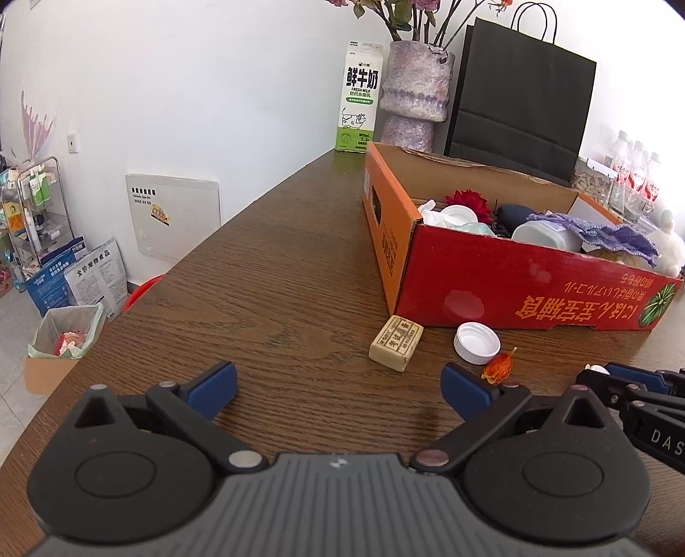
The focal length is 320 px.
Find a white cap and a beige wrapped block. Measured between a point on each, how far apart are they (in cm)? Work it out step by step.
White cap: at (476, 342), depth ≈ 18.2 cm
Beige wrapped block: at (396, 342), depth ≈ 17.3 cm
Gap in the image plane ≈ 5.2 cm
Depth gap = 18.2 − 17.3 = 0.9 cm
Distance = √(gap in the image plane² + depth gap²) = √(5.2² + 0.9²) = 5.3 cm
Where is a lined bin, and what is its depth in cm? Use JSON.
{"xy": [69, 336], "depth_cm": 68.6}
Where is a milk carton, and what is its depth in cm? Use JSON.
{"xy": [358, 97], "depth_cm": 53.3}
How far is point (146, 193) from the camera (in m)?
0.909
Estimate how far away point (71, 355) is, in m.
0.590
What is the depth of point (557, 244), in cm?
19.0
